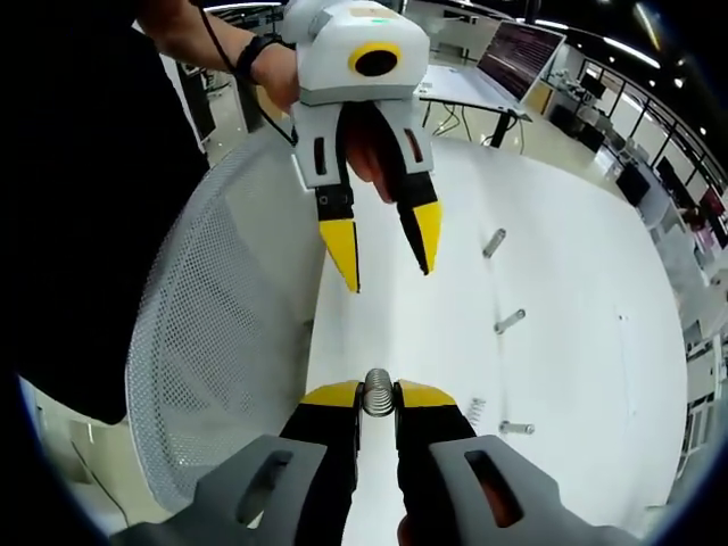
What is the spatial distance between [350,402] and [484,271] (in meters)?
0.302

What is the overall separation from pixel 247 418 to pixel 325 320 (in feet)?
0.518

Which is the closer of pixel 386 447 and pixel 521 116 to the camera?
pixel 386 447

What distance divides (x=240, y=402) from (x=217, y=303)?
0.380 ft

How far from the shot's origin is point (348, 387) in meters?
0.105

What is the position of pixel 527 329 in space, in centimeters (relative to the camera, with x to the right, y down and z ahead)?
(21.7, 7.3, 28.6)

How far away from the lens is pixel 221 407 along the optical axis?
0.619 feet

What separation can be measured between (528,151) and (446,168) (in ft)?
8.538

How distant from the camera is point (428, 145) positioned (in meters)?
0.143

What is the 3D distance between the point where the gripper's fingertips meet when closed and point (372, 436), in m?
0.147

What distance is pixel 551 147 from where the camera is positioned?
2284 mm

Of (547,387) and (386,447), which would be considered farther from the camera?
(547,387)

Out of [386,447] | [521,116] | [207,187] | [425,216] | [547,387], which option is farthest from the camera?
[521,116]

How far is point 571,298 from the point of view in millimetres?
313

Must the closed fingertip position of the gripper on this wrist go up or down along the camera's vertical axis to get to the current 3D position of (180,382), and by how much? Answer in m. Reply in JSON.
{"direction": "down", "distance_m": 0.031}

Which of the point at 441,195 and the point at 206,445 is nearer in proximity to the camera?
the point at 206,445

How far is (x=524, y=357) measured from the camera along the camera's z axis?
0.875 ft

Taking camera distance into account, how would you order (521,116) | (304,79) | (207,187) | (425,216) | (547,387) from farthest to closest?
(521,116), (547,387), (207,187), (425,216), (304,79)

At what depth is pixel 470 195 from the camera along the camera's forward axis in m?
0.412

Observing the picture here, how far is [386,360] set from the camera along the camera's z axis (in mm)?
266

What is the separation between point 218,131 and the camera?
2.076 metres

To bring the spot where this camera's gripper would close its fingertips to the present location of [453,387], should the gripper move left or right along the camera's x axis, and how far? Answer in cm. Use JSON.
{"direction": "right", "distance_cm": 8.9}

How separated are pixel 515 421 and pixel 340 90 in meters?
0.370

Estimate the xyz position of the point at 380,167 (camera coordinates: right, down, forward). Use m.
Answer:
(0.005, -0.079, 0.161)

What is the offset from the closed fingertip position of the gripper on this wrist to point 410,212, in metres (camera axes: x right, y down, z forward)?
(0.019, -0.104, 0.023)

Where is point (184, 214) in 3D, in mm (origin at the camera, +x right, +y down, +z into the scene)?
(-181, -61, 173)

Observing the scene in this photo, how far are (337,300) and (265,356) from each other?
0.399 feet
